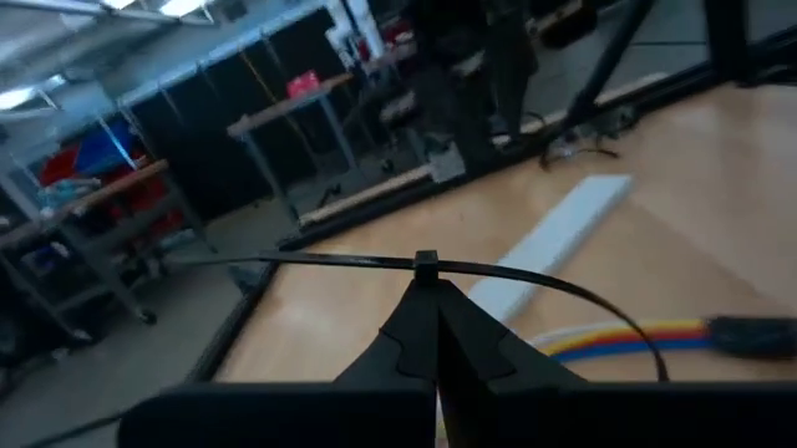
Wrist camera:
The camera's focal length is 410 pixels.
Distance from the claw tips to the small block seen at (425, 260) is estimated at 1.1 centimetres.
